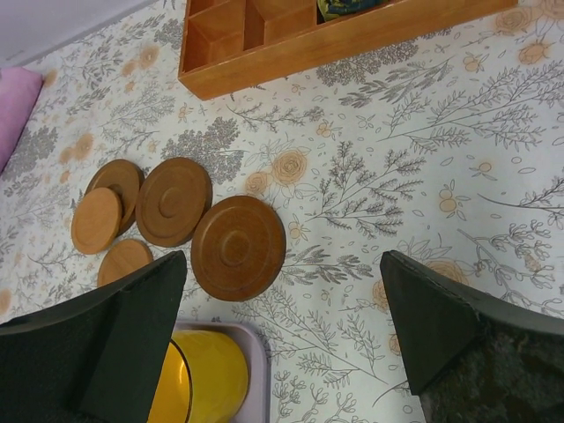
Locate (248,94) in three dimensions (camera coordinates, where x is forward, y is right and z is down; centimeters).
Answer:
(41.3, -4.4, -14.5)

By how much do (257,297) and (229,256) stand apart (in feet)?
0.168

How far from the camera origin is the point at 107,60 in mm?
567

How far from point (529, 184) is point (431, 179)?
0.071 meters

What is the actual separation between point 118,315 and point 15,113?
71.6 cm

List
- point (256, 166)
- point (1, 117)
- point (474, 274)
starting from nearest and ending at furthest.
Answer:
point (474, 274) < point (256, 166) < point (1, 117)

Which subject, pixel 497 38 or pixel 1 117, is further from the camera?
pixel 1 117

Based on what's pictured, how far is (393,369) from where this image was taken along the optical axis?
0.892 feet

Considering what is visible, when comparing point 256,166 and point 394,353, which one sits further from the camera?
point 256,166

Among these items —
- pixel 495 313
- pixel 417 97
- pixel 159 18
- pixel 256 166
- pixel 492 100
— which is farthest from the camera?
pixel 159 18

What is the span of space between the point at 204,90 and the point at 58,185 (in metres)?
0.301

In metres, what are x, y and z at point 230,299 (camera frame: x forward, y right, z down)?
(0.340, -0.054, 0.082)

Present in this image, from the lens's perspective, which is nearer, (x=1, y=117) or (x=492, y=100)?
(x=492, y=100)

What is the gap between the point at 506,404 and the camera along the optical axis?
0.223 ft

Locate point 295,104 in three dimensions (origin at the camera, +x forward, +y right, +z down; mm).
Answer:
(379, 12, -122)

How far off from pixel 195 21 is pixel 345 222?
316mm

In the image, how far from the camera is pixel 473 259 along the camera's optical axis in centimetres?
26.7

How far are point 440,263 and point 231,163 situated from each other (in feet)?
0.795

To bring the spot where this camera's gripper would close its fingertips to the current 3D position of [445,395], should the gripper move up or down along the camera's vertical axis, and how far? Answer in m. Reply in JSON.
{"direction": "down", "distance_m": 0.029}

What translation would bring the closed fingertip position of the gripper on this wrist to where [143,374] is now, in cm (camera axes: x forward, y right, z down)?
(-4.5, -4.3, 3.0)

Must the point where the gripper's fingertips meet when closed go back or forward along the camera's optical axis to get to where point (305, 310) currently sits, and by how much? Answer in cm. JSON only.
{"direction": "forward", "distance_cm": 16.6}

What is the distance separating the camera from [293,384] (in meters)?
0.302

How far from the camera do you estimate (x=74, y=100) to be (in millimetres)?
579

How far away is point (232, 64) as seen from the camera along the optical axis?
0.376 meters

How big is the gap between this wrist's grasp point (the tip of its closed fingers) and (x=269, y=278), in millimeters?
185

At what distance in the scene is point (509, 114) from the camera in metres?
0.283

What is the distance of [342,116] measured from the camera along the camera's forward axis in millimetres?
350
